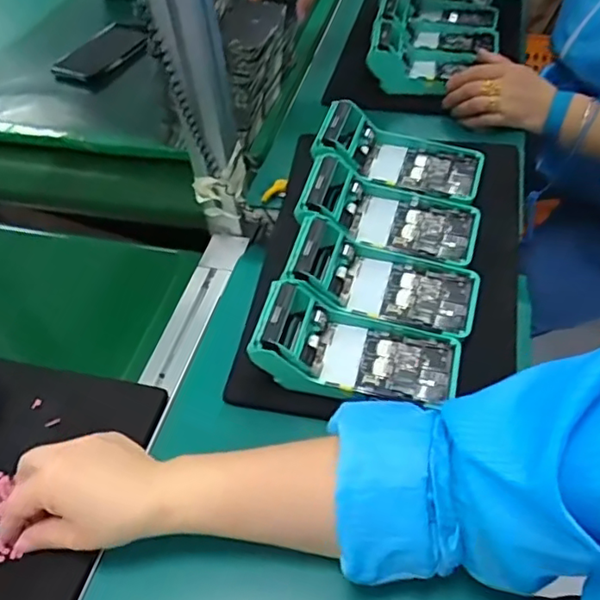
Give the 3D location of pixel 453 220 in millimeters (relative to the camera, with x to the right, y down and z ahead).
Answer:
(149, -78, 567)

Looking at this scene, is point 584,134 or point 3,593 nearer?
point 3,593

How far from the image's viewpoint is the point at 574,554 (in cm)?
30.9

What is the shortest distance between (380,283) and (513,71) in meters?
0.306

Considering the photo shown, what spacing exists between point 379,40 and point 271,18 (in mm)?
146

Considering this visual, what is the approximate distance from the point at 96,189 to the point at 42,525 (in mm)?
446

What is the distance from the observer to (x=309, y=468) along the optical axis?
1.311 feet

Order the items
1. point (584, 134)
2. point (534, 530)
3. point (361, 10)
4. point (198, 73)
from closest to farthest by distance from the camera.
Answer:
point (534, 530)
point (198, 73)
point (584, 134)
point (361, 10)

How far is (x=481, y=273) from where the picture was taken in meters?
0.533

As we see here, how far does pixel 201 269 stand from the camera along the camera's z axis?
0.631 meters

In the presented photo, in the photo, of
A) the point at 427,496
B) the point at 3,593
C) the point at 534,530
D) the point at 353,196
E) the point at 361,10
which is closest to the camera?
the point at 534,530

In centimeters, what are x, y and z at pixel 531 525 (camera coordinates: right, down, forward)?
(12.3, 12.0, 31.0)

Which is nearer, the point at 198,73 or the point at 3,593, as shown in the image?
the point at 3,593

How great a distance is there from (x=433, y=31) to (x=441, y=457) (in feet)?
1.978

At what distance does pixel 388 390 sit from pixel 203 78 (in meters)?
0.315

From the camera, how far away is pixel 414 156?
24.41 inches

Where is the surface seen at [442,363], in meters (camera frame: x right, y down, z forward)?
(0.121, 0.054, 0.495)

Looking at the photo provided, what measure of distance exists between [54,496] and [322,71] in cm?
67.5

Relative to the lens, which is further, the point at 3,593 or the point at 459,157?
the point at 459,157

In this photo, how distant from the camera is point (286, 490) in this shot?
393 millimetres

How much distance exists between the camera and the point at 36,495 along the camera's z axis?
0.398m

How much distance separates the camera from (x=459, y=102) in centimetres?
68.6

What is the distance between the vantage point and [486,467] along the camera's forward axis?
32.0 centimetres
